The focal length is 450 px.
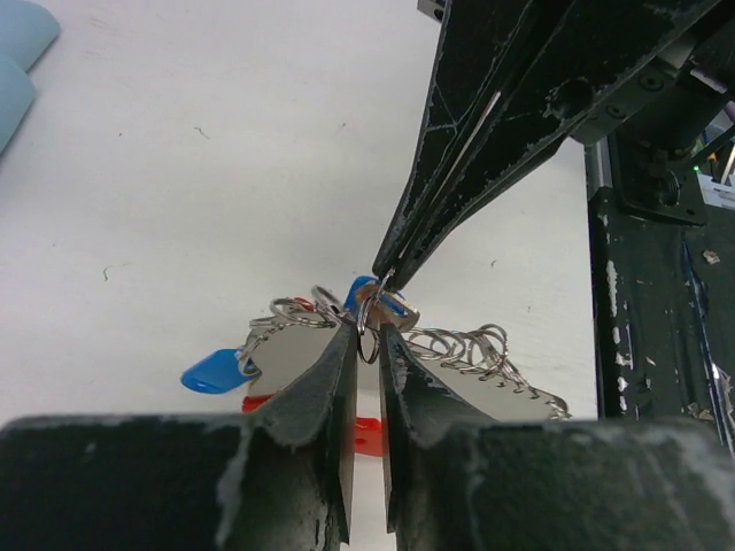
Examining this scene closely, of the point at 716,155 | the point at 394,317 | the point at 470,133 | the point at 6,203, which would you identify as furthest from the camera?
the point at 716,155

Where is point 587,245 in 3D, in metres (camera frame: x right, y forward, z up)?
(0.157, 0.329, 0.022)

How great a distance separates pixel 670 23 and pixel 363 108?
0.32 metres

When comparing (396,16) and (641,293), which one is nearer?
(641,293)

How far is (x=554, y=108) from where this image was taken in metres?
0.10

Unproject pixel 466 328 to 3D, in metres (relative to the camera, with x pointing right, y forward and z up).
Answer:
(0.057, 0.279, -0.034)

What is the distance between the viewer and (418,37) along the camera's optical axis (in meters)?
0.45

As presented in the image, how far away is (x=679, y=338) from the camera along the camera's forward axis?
0.29 m

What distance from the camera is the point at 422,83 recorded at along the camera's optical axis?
1.351 feet

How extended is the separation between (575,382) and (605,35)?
0.23 meters

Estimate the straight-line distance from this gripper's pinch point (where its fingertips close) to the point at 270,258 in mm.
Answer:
157

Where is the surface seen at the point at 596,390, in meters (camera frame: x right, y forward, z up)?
(0.133, 0.267, -0.070)

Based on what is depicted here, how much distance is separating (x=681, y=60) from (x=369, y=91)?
12.34 inches

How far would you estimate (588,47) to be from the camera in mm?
88

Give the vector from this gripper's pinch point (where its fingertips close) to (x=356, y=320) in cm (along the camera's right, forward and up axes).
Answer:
(-0.4, 1.0, 0.3)

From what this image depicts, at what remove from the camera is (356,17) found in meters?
0.46

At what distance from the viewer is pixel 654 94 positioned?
120 millimetres

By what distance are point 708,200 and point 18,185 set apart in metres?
0.52

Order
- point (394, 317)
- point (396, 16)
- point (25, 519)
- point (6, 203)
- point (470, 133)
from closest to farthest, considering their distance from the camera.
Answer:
1. point (25, 519)
2. point (470, 133)
3. point (394, 317)
4. point (6, 203)
5. point (396, 16)

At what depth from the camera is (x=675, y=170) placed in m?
0.37

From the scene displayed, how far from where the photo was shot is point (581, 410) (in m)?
0.26

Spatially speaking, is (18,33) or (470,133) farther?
(18,33)

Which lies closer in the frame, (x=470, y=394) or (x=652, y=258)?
(x=470, y=394)

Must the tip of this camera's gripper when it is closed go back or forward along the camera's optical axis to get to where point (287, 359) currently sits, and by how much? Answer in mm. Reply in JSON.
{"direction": "forward", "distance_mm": 19}

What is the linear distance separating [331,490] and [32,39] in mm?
441

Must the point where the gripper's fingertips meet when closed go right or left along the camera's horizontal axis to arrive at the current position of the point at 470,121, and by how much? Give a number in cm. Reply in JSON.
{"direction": "right", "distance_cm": 2.6}

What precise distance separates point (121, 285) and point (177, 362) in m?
0.06
